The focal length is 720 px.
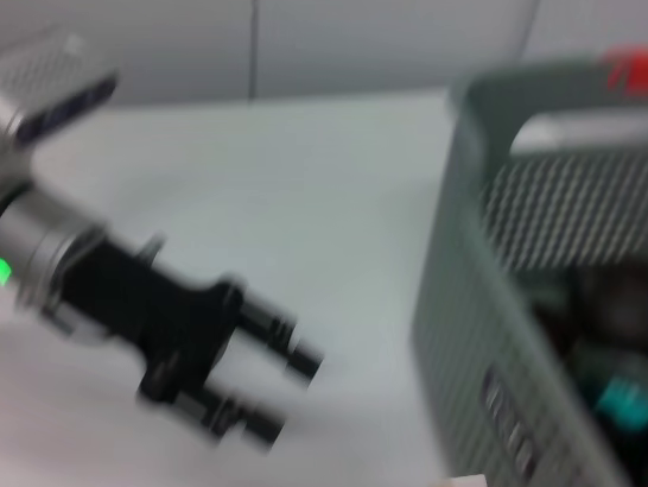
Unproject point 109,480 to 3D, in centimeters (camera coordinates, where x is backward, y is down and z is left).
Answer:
(-42.7, 13.9, 12.6)

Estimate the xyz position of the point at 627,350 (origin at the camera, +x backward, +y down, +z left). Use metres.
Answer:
(-0.523, 0.077, -0.216)

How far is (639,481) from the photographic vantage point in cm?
43.3

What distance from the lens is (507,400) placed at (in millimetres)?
362

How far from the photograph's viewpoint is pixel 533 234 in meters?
0.538

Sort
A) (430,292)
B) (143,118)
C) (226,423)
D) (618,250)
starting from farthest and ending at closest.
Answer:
1. (143,118)
2. (618,250)
3. (430,292)
4. (226,423)

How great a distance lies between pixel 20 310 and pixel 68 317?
15.3cm

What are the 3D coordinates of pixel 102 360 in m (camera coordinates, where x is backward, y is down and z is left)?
(-0.489, 0.079, 0.150)

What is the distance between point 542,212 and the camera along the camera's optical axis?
525mm

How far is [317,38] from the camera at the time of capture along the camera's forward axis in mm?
796

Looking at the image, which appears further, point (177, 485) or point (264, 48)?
point (264, 48)

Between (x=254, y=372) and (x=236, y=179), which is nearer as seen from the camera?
(x=254, y=372)

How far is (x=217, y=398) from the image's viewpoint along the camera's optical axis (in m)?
0.372

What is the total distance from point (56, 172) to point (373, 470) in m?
0.380

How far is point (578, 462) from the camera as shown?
30.6 centimetres

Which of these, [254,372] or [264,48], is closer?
[254,372]

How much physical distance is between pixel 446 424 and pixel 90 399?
227 mm

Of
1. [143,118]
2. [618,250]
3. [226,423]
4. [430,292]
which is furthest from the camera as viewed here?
[143,118]

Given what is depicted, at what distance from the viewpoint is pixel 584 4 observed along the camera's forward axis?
2.287ft

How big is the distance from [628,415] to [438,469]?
0.409ft

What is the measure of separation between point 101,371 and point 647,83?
404 millimetres

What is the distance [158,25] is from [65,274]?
1.554 feet

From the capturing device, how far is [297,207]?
62.1cm
